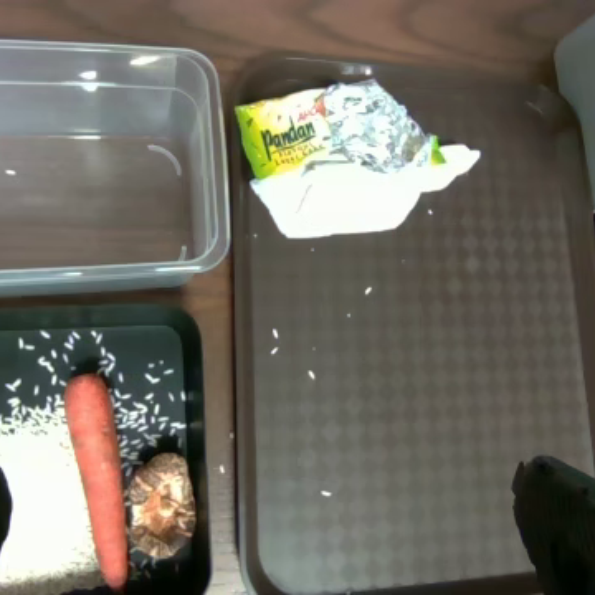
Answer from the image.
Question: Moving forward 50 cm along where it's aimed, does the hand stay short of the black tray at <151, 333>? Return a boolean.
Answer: False

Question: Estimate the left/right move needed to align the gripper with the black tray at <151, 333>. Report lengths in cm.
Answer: Left by 7.7 cm

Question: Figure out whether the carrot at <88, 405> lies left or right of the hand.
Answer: Left

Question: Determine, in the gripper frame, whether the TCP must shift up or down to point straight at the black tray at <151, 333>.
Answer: Down

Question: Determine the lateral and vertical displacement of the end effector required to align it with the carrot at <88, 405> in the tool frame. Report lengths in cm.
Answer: Left by 10.8 cm and down by 13.3 cm

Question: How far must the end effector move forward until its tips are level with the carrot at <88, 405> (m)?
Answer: 0.197 m

